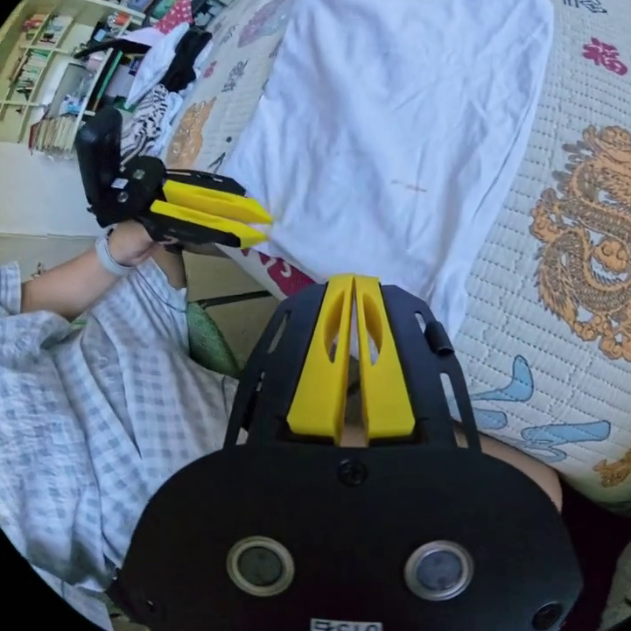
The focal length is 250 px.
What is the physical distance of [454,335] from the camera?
0.506ft

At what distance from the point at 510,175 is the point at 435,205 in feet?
0.19

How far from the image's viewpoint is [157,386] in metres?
0.25

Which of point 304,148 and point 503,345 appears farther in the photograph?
point 304,148

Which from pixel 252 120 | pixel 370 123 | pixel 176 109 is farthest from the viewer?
pixel 176 109

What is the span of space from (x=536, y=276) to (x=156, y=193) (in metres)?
0.31

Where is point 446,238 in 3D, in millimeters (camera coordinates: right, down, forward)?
(90, -52, 148)

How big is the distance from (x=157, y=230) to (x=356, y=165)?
0.18 metres

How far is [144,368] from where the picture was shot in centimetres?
25.6

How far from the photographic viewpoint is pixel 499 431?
14.7 cm

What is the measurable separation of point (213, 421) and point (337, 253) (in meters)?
0.21

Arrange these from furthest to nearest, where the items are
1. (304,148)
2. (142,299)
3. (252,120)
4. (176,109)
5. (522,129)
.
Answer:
(176,109)
(142,299)
(252,120)
(304,148)
(522,129)

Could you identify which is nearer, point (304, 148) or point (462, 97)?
point (462, 97)

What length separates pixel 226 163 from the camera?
0.30m

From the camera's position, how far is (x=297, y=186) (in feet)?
0.71

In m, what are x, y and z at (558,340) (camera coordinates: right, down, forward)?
(0.155, 0.022, 0.109)

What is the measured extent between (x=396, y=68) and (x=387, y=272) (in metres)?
0.19

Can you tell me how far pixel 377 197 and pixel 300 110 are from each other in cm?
14.8

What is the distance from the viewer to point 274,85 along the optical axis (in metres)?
0.22

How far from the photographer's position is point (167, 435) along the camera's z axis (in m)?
0.21

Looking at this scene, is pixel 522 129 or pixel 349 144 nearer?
pixel 522 129

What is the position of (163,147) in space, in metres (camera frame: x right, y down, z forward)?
(-0.400, -0.394, 0.463)

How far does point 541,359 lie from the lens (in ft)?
0.39
